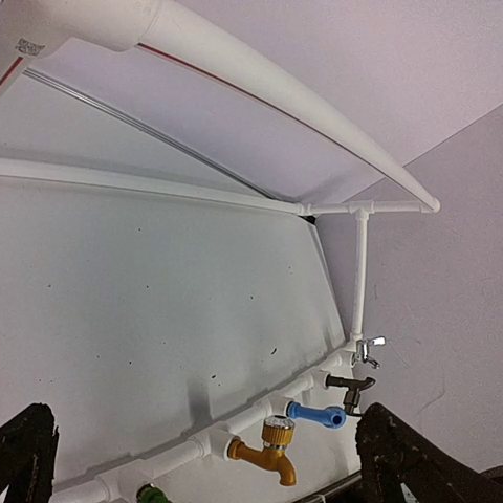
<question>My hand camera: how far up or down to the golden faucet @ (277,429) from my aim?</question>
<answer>down 266 mm</answer>
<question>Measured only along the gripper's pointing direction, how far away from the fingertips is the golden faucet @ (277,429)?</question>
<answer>about 183 mm</answer>
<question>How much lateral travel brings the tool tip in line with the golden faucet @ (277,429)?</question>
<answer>right 77 mm</answer>
